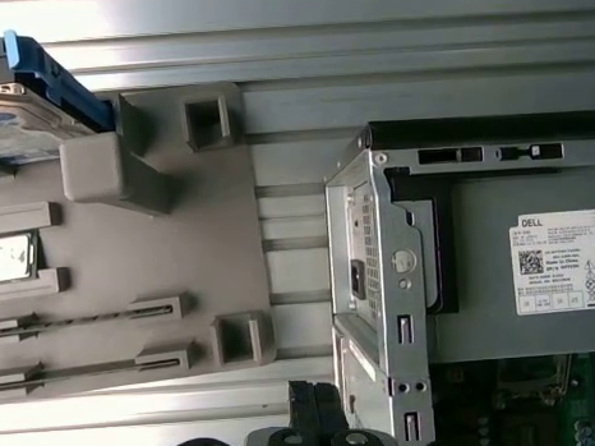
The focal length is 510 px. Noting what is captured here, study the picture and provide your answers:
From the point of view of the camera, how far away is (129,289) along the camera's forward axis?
359mm

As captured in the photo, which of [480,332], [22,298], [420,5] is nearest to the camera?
[480,332]

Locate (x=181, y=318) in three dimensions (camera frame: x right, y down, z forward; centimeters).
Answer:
(-7.8, 6.4, 33.8)

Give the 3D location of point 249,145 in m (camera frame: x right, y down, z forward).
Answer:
(-0.036, -0.058, 0.373)

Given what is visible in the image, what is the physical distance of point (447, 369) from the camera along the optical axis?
34.9 cm

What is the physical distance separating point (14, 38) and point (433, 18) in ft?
0.967

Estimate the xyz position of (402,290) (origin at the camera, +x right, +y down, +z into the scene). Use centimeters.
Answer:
(4.1, 2.7, 20.2)

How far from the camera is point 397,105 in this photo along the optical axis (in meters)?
0.378

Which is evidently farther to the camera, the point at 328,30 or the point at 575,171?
the point at 328,30

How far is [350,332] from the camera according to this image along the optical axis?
297 mm

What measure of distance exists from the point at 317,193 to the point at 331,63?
0.099 metres

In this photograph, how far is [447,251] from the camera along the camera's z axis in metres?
0.206

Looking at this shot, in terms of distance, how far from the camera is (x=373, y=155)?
20.8cm

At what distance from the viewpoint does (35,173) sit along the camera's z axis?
35.6 cm

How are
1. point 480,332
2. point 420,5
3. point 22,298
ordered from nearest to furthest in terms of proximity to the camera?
point 480,332
point 22,298
point 420,5

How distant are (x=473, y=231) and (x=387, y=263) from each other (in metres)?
0.044

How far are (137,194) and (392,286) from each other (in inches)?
5.39

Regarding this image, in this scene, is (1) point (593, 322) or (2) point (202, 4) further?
(2) point (202, 4)

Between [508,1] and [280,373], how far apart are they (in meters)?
0.329

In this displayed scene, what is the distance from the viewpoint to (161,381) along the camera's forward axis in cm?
36.6

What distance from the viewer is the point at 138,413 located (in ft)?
1.197

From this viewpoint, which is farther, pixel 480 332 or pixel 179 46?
pixel 179 46

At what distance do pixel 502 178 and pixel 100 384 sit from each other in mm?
299
